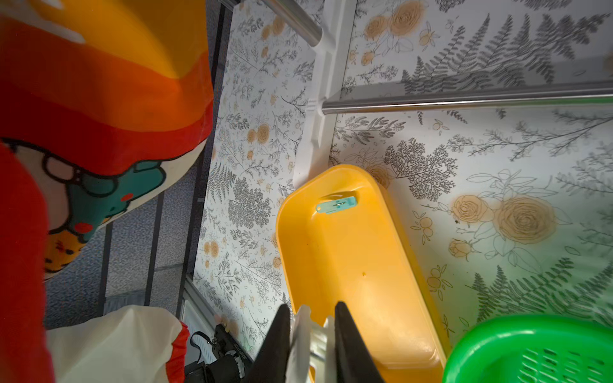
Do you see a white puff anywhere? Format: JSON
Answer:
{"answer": false}
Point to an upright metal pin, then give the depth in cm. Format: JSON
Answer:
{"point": null, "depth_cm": null}
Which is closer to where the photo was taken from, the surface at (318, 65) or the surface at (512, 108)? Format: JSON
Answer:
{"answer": "surface at (512, 108)"}
